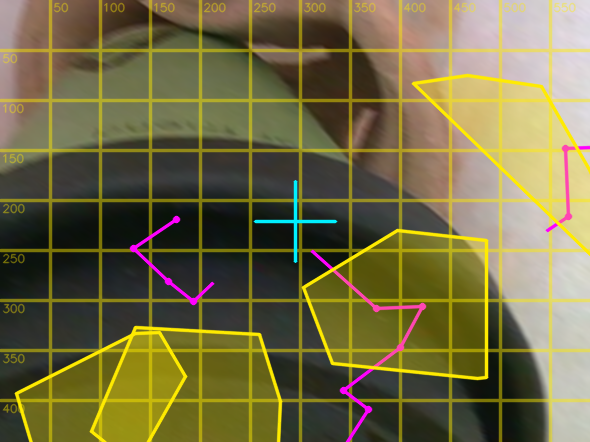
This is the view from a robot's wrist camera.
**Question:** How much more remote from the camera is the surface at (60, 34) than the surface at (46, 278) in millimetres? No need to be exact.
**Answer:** 97 mm.

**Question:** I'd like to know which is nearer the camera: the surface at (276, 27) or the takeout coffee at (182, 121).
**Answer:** The takeout coffee at (182, 121).

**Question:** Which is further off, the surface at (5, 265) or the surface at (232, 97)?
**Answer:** The surface at (232, 97).

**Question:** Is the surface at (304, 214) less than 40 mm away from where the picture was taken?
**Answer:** No.

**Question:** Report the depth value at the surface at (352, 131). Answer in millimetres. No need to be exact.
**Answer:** 176 mm.

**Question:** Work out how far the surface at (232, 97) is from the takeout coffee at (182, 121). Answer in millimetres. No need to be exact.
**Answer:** 16 mm.

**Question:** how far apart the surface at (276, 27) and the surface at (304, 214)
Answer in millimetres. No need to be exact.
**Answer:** 80 mm.

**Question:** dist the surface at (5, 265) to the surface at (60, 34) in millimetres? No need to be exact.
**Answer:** 106 mm.

